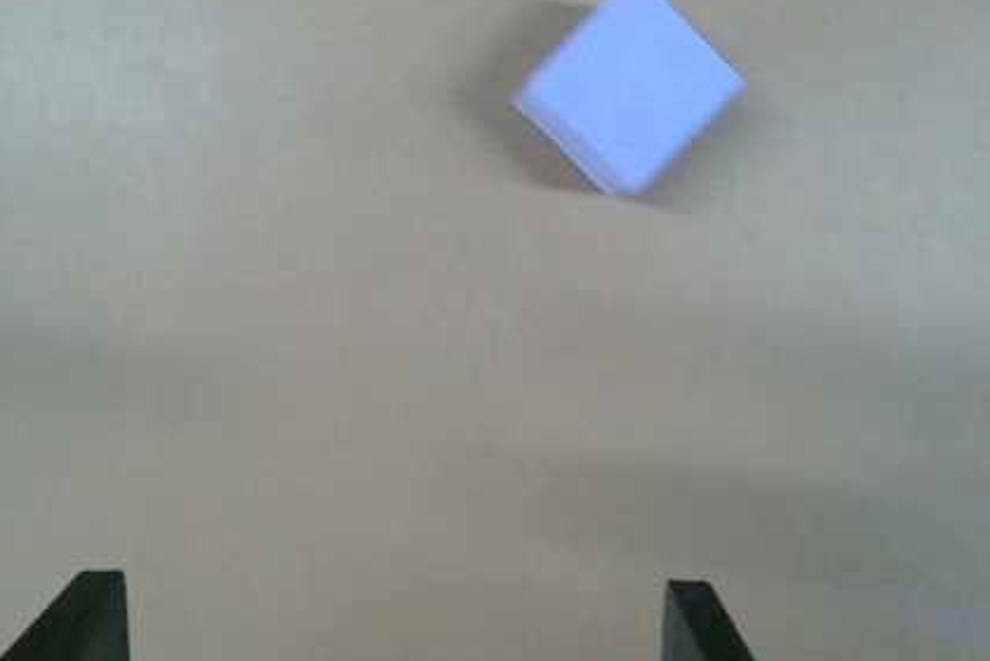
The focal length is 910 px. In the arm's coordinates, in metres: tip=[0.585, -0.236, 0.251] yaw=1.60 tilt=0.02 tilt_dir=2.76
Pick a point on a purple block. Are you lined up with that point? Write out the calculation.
Purple block: pixel (631, 83)
Where the gripper would land: (427, 379)
Gap right in the image: about 0.083 m
Gap up in the image: about 0.124 m
Image right, in the arm's axes = (cos(yaw), sin(yaw)) = (cos(1.60), sin(1.60)) = (-0.029, 1.000)
Image up, in the arm's axes = (-sin(yaw), cos(yaw)) = (-1.000, -0.029)
Move = gap right * image right + gap up * image up = 0.083 * (-0.029, 1.000) + 0.124 * (-1.000, -0.029) = (-0.126, 0.079) m
New position = tip + move = (0.585, -0.236) + (-0.126, 0.079) = (0.459, -0.157) m
Distance to move = sqrt((-0.126)^2 + 0.079^2) = 0.149 m
Lined up (within 0.02 m)? 0.149 >= 0.02, so no
